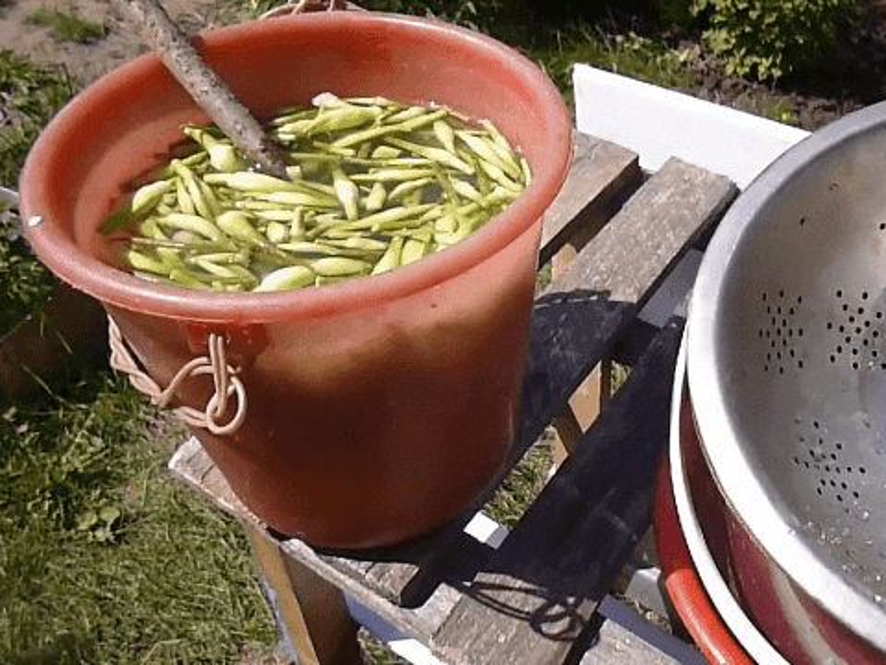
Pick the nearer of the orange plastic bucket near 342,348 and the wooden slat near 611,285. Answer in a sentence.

Measured from the camera, the closer of the orange plastic bucket near 342,348 and the wooden slat near 611,285 is the orange plastic bucket.

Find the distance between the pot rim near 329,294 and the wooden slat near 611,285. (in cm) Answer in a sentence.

Measured in 3D, the distance from the pot rim near 329,294 to the wooden slat near 611,285 is 36.7 cm.

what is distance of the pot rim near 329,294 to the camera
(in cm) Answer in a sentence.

In this image, the depth of the pot rim near 329,294 is roughly 81.7 cm.

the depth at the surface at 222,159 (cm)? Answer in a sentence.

The camera sees the surface at 222,159 at a depth of 97.4 cm.

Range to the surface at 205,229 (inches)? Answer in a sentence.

The estimated depth of the surface at 205,229 from the camera is 36.6 in.

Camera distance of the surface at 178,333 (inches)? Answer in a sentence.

The z-distance from the camera to the surface at 178,333 is 33.5 in.

